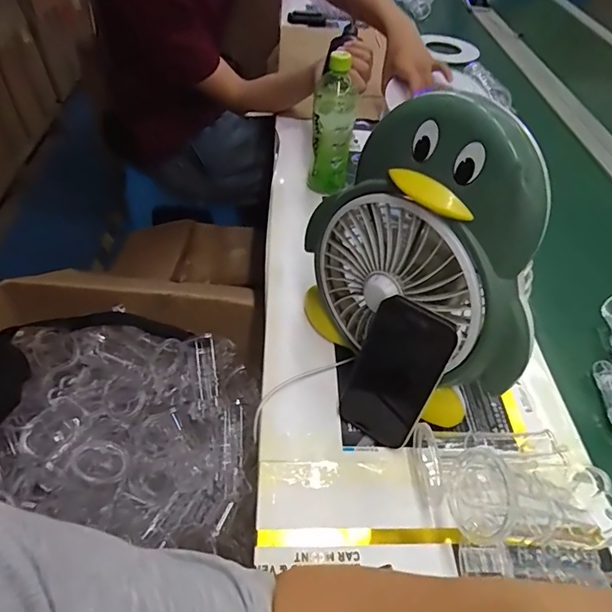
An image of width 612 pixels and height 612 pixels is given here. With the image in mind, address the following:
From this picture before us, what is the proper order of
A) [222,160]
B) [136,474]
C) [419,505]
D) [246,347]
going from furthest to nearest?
[222,160]
[246,347]
[136,474]
[419,505]

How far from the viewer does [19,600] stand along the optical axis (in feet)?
0.585

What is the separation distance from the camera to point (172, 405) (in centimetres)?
73.4

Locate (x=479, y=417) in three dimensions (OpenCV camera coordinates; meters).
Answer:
(0.187, 0.121, 0.492)

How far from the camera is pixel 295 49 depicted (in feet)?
4.383

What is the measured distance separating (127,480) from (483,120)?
1.891 ft

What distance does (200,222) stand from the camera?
4.146 feet

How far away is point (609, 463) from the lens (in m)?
0.499

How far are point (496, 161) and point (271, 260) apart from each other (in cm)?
35.5

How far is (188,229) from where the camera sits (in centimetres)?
122.6

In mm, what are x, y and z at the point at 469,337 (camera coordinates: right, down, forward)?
(142, 27, 394)

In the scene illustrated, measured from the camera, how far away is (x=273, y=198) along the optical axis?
2.369ft

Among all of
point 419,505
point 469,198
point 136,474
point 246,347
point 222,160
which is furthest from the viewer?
point 222,160

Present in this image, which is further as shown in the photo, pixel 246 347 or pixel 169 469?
pixel 246 347

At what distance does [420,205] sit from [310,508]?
288 mm

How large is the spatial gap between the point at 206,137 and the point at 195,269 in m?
0.335

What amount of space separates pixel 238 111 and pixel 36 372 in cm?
66.4

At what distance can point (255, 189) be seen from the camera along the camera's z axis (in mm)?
1213

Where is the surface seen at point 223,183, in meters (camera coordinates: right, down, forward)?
(-0.205, -0.305, 1.140)

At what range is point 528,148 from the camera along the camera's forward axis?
1.081ft

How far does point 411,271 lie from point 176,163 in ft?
2.914

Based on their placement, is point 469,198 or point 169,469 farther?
point 169,469

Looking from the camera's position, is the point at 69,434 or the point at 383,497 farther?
the point at 69,434
